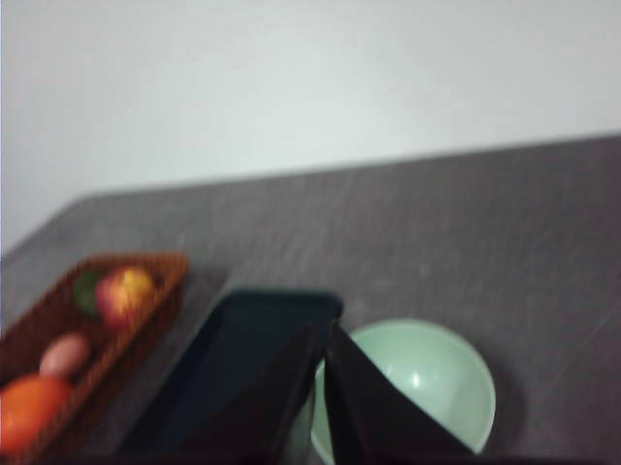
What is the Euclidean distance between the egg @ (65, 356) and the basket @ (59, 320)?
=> roughly 100 mm
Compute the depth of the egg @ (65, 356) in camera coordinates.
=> roughly 479 mm
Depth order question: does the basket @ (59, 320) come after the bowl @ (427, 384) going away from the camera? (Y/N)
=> Y
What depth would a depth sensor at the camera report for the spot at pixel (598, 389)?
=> roughly 340 mm
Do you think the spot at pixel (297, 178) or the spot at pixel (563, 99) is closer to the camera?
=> the spot at pixel (563, 99)
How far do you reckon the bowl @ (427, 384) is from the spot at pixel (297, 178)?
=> roughly 485 mm
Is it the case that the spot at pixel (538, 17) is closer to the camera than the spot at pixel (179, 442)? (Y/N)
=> N
